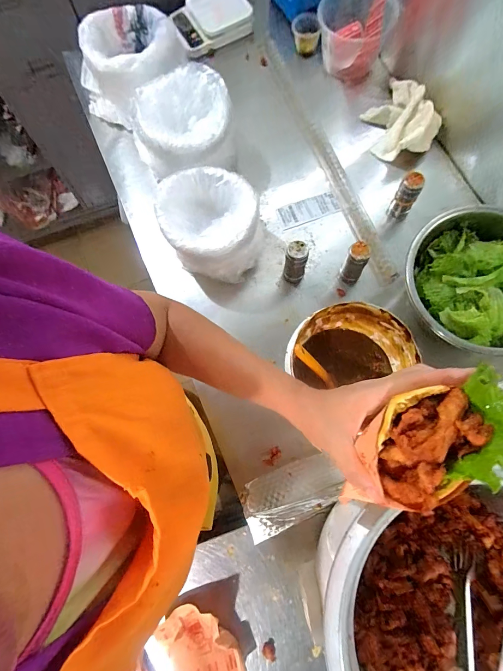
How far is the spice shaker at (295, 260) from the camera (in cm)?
61.4
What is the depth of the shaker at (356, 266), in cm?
60.5
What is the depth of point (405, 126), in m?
0.661
